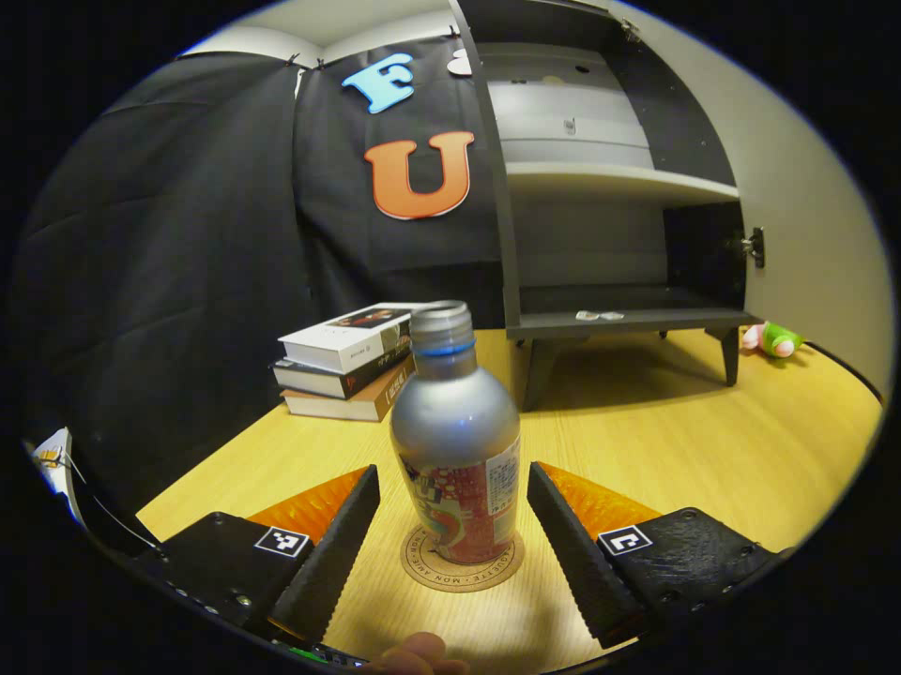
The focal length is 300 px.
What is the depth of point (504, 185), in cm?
26.3
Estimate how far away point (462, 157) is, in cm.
63.6
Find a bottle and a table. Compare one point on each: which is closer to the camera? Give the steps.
Bottle: pixel (454, 441), depth ≈ 11.2 cm
Table: pixel (706, 441), depth ≈ 24.0 cm
Depths: 11.2 < 24.0
Closer: bottle
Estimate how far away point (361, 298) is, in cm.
80.9
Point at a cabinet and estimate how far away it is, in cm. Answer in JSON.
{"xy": [614, 233], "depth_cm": 47.2}
